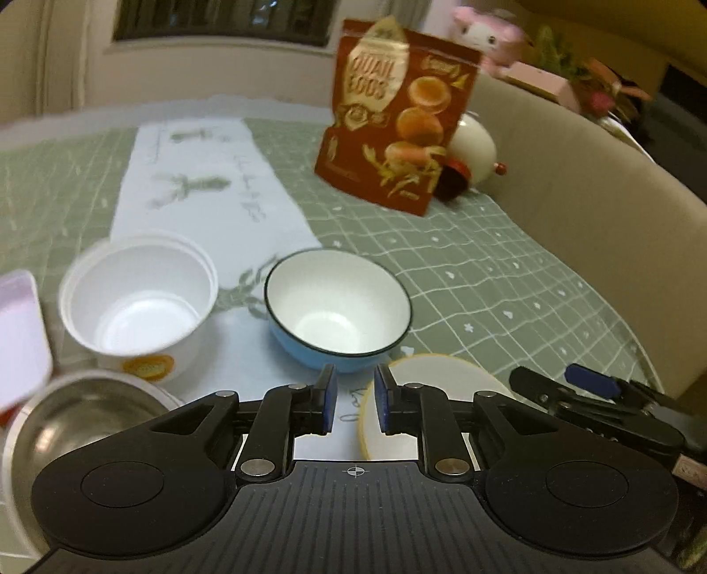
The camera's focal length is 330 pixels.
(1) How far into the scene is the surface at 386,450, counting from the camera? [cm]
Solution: approximately 23.2 cm
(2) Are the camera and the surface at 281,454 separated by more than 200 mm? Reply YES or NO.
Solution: NO
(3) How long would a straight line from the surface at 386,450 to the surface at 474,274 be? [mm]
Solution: approximately 357 mm
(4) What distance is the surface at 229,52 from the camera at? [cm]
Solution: approximately 151.2 cm
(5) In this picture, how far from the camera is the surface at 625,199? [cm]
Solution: approximately 48.9 cm
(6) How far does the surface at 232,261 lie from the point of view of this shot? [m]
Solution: approximately 0.390 m
